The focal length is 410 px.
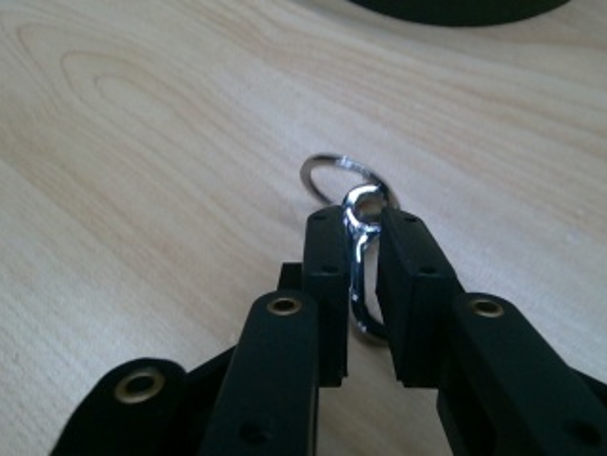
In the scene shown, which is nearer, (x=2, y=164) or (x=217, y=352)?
(x=217, y=352)

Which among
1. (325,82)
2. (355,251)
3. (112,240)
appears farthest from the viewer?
(325,82)

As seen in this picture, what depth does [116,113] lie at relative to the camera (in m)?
0.159

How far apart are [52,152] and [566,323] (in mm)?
179

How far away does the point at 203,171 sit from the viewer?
0.145m

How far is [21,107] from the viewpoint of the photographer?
16.4 cm

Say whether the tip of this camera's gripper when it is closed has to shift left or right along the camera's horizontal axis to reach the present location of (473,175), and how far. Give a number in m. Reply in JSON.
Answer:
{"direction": "right", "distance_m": 0.042}

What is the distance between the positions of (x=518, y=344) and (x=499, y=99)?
0.116 meters

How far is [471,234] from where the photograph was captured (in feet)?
0.416

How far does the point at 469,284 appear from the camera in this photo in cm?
12.0

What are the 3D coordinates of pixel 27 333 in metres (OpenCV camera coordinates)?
(-0.081, 0.031, 0.126)

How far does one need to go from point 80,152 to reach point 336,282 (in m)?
0.123

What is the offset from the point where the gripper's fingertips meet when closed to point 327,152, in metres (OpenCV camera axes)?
(-0.007, -0.033, 0.032)

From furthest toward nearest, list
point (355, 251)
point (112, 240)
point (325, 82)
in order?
1. point (325, 82)
2. point (112, 240)
3. point (355, 251)

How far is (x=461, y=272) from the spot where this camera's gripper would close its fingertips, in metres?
0.035

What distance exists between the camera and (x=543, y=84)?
0.488ft

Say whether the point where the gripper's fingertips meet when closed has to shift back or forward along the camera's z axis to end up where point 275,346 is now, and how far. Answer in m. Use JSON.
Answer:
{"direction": "back", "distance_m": 0.050}

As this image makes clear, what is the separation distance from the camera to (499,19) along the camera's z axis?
0.161 metres

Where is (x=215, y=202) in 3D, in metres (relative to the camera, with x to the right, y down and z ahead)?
(-0.029, -0.009, 0.139)

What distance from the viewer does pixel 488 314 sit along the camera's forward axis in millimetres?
67

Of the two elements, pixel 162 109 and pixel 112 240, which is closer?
pixel 112 240

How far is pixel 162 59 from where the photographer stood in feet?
0.555

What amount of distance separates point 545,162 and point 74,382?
6.34 inches

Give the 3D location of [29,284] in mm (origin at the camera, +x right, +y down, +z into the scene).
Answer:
(-85, 17, 133)

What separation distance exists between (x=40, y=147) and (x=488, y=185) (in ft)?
0.523

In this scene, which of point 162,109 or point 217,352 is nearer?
point 217,352
